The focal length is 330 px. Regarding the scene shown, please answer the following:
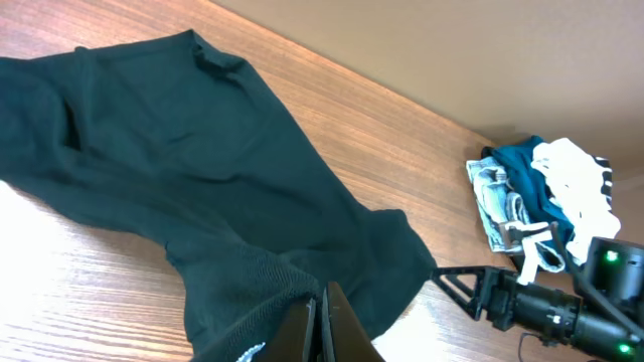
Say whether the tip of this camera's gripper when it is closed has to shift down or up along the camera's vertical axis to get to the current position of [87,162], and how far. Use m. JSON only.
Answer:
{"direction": "up", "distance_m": 0.056}

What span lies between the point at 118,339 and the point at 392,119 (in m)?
0.553

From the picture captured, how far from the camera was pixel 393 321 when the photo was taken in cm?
46.7

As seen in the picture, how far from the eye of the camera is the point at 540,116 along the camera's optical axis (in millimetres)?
712

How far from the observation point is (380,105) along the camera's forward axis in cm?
64.9

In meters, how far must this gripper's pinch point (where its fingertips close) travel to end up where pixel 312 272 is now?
0.358

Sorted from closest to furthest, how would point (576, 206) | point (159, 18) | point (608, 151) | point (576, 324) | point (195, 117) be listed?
point (576, 324) < point (195, 117) < point (159, 18) < point (576, 206) < point (608, 151)

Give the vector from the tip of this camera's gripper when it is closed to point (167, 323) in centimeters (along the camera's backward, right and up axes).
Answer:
(-25.3, -16.6, -11.9)

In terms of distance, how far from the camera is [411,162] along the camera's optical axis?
62.5 centimetres

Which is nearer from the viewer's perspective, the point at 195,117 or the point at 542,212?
the point at 195,117

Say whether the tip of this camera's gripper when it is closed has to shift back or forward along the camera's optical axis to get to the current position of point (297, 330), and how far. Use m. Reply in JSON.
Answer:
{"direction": "back", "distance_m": 0.030}

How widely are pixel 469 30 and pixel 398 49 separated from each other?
0.390 ft

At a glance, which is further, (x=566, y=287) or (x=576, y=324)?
(x=566, y=287)

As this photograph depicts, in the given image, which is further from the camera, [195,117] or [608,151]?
[608,151]

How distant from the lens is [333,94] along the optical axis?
601mm

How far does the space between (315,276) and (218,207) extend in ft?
0.515

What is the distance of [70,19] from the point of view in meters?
0.430

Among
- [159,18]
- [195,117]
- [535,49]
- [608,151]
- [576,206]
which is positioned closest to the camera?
[195,117]

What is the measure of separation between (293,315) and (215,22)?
22.78 inches

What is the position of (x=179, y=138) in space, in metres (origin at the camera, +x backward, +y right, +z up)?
(-0.432, -0.190, 0.058)

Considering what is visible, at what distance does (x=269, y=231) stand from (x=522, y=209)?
499 mm

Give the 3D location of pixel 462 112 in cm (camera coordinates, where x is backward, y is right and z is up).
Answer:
(-72.7, 31.2, 15.6)

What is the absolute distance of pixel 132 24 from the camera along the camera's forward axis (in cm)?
46.8

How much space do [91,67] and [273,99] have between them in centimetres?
23.6

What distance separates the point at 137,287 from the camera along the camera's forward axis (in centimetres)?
34.8

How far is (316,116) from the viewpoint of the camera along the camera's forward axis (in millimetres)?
561

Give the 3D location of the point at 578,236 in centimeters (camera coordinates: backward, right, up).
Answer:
(-59.4, 46.9, -10.1)
